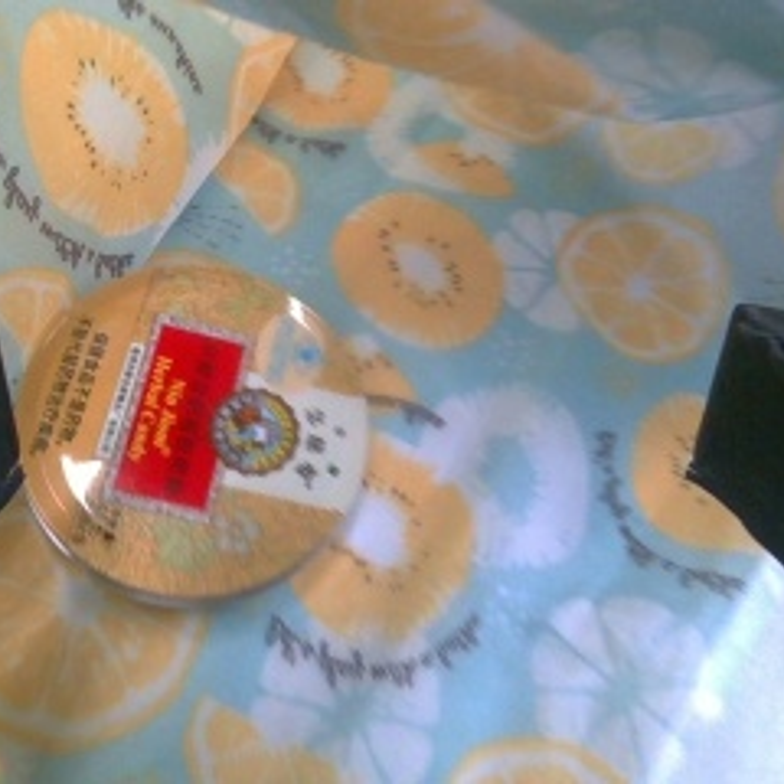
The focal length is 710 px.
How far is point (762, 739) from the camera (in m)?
0.160
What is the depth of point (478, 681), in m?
0.153
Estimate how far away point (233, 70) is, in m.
0.183
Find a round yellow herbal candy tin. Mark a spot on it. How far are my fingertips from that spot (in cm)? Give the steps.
Where the fingertips would meet: pixel (338, 361), depth ≈ 10.8 cm
Round yellow herbal candy tin: pixel (194, 413), depth ≈ 14.1 cm
Forward = object depth − fingertip depth = 14.1 − 10.8 = 3.3 cm
Right of the fingertips ≈ -2.7 cm
Down from the fingertips ≈ 0.9 cm
Total distance = √(forward² + right² + down²) = √(3.3² + (-2.7)² + 0.9²) = 4.4 cm
